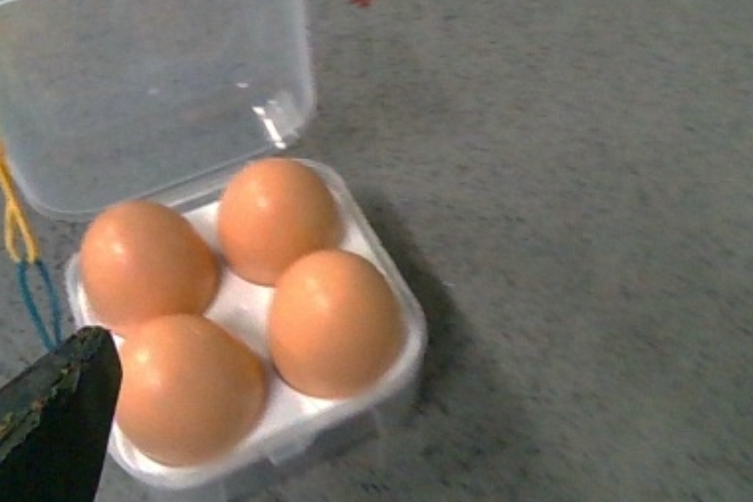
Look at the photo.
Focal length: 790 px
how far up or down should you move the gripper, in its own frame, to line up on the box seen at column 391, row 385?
down by 10.0cm
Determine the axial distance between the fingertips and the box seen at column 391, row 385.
9.5cm
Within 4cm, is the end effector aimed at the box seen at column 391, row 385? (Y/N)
N
